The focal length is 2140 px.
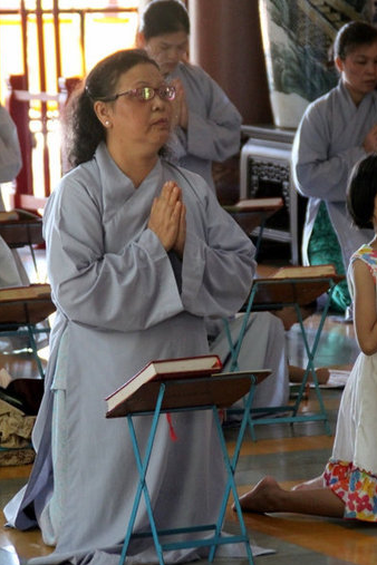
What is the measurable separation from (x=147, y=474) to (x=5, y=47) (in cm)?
1296

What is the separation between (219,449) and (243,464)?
1201 mm

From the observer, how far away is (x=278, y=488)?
18.7 ft

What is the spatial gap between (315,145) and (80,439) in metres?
4.29

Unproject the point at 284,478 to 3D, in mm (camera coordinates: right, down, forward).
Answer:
(290, 590, 6421)

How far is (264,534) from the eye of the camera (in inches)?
220

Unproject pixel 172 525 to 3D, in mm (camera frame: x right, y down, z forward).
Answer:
(-41, 609, 5358)

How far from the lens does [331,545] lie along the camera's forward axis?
17.9 ft

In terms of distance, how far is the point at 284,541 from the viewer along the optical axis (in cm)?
551

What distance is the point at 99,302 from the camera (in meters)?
5.14

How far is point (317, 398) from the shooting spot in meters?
7.90

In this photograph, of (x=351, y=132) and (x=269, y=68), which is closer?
(x=351, y=132)

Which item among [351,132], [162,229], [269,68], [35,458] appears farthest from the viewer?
[269,68]

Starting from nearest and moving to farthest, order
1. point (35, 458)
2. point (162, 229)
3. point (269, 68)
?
1. point (162, 229)
2. point (35, 458)
3. point (269, 68)

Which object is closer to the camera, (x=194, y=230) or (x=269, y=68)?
(x=194, y=230)

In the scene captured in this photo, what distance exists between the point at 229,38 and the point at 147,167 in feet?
23.5

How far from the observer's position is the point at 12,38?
17933 mm

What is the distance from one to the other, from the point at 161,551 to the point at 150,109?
1.08m

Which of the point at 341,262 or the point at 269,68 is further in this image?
the point at 269,68

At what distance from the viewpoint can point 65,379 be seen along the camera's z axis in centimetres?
532

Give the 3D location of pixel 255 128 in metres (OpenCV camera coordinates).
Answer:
(0.37, -0.85, 11.81)

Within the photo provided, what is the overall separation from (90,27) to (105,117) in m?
13.1

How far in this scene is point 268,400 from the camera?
763 centimetres
